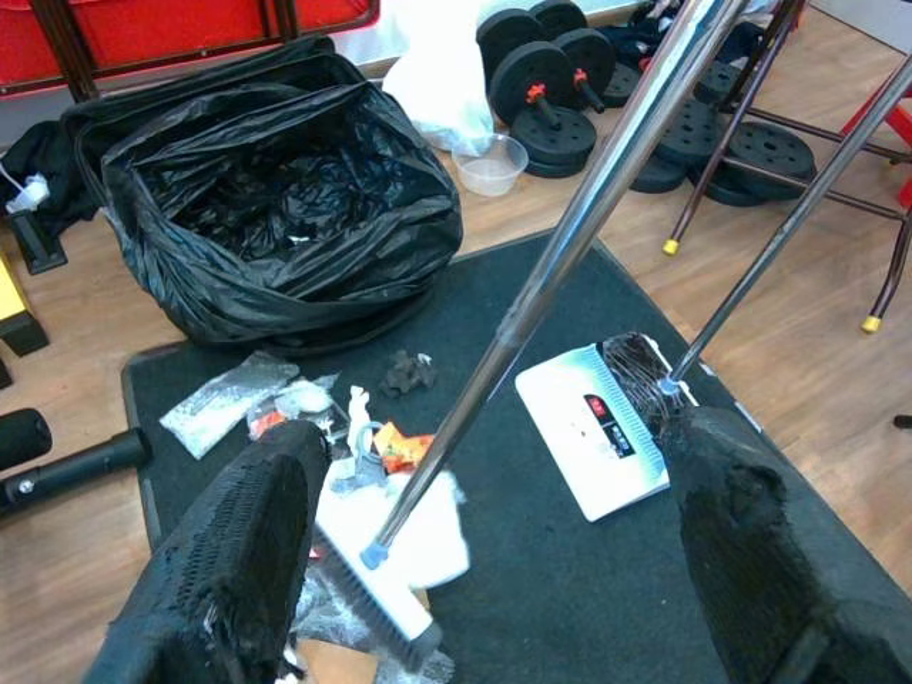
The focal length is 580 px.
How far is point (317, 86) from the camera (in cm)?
101.2
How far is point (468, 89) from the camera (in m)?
1.283
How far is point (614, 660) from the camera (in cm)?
73.8
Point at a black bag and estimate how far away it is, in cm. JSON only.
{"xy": [287, 214], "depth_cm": 103.1}
